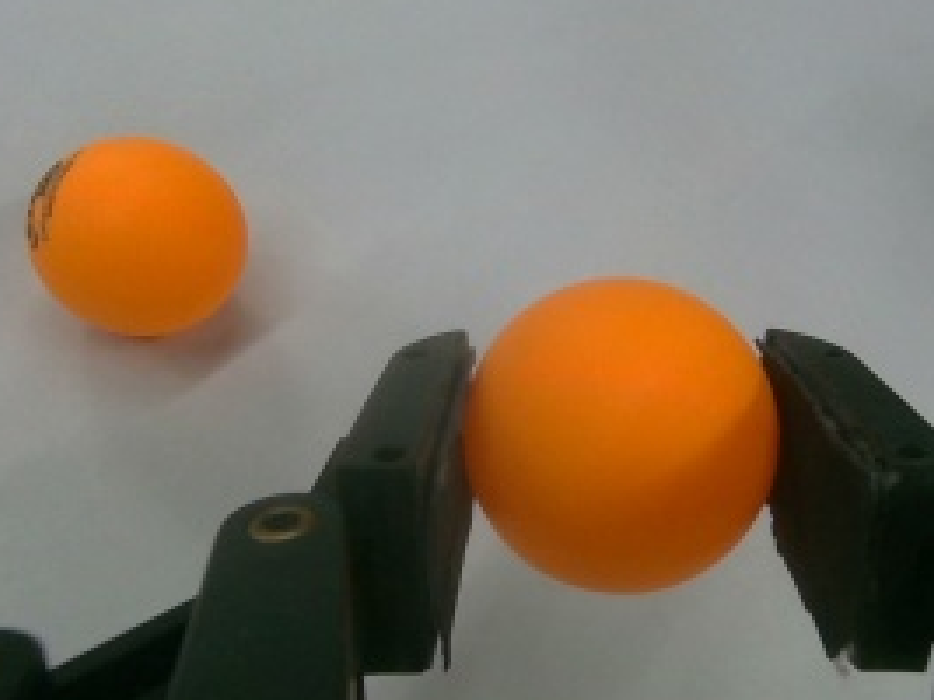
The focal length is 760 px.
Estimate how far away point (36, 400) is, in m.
0.152
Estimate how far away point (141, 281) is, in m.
0.143
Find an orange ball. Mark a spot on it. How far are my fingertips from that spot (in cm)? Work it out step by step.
Where the fingertips would meet: at (607, 397), depth ≈ 11.4 cm
Orange ball: at (620, 421), depth ≈ 7.8 cm
Forward = object depth − fingertip depth = 7.8 − 11.4 = -3.6 cm
Right of the fingertips ≈ -0.2 cm
Down from the fingertips ≈ 0.0 cm
Straight-line distance = √(forward² + right² + down²) = √((-3.6)² + (-0.2)² + 0.0²) = 3.6 cm
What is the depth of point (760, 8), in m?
0.324
